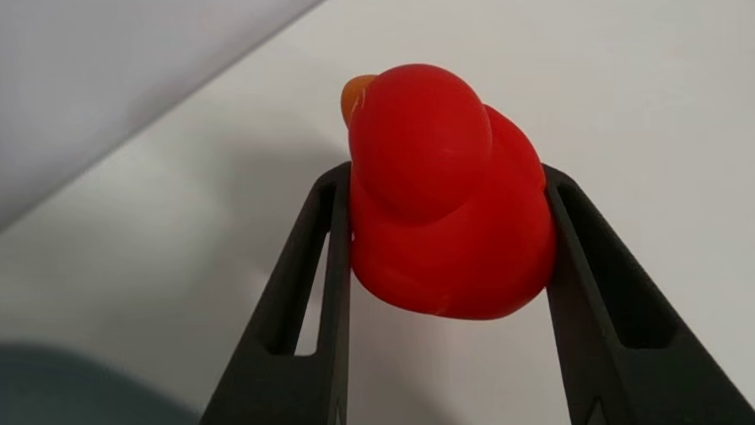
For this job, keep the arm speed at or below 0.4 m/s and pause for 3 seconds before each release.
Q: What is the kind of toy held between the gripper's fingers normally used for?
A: It is a toy duck, normally used for play, often in the bath.
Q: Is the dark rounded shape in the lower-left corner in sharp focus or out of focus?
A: Out of focus
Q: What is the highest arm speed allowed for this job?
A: 0.4 m/s
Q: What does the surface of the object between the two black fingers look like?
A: It is smooth and plain red over most of its body, with no printed pattern visible.
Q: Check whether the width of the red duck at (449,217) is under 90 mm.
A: yes
